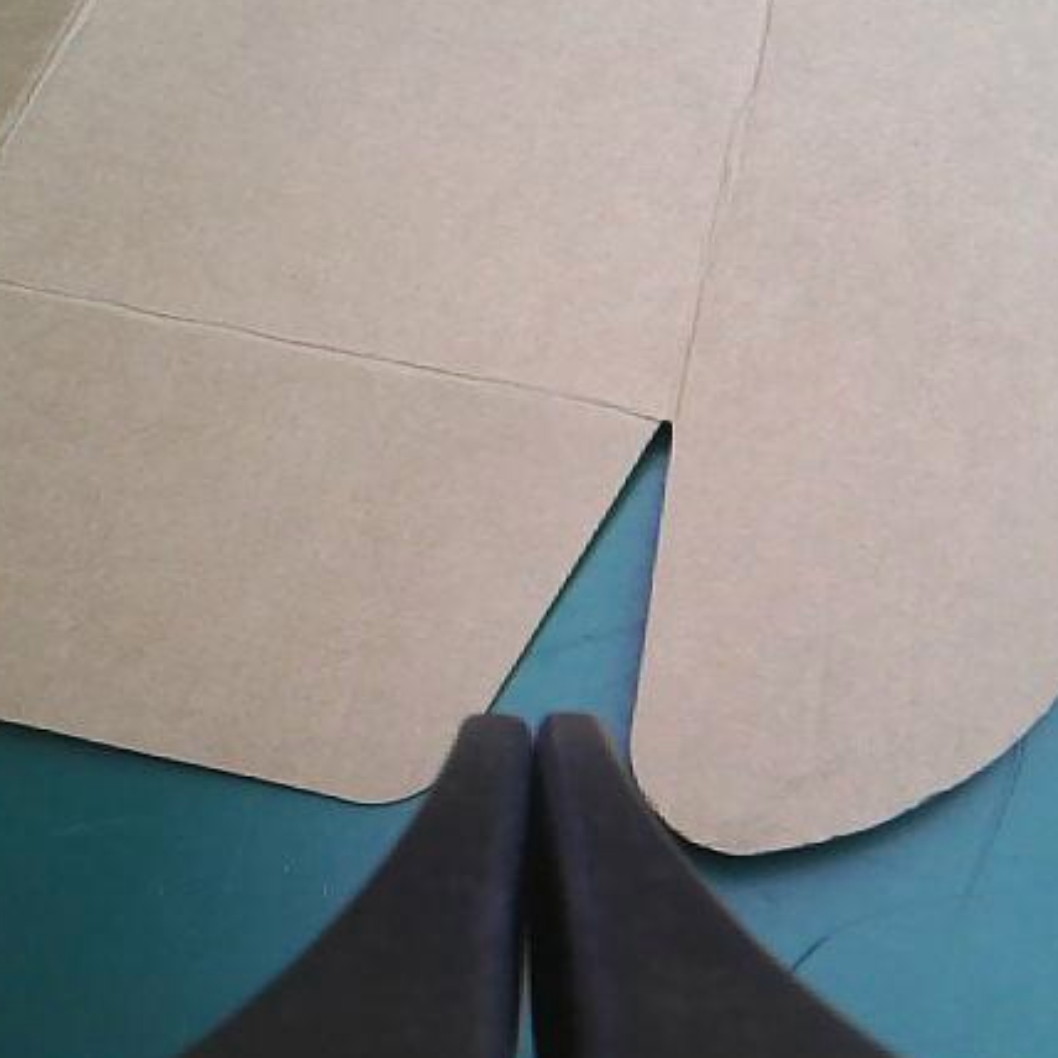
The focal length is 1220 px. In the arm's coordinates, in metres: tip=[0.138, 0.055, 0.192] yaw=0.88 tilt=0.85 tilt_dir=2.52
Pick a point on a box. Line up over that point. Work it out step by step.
Box: at (349, 317)
Going straight down, the gripper lands at: (562, 938)
Gap right in the image ≈ -0.045 m
Gap up in the image ≈ 0.124 m
Image right, in the arm's axes = (cos(yaw), sin(yaw)) = (cos(0.88), sin(0.88)) = (0.637, 0.771)
Image up, in the arm's axes = (-sin(yaw), cos(yaw)) = (-0.771, 0.637)
Move = gap right × image right + gap up × image up = -0.045 × (0.637, 0.771) + 0.124 × (-0.771, 0.637) = (-0.124, 0.044) m
New position = tip + move = (0.138, 0.055) + (-0.124, 0.044) = (0.014, 0.099) m
Length of the move = √((-0.124)² + 0.044²) = 0.132 m
Already lined up (within 0.02 m)? 0.132 ≥ 0.02, so no
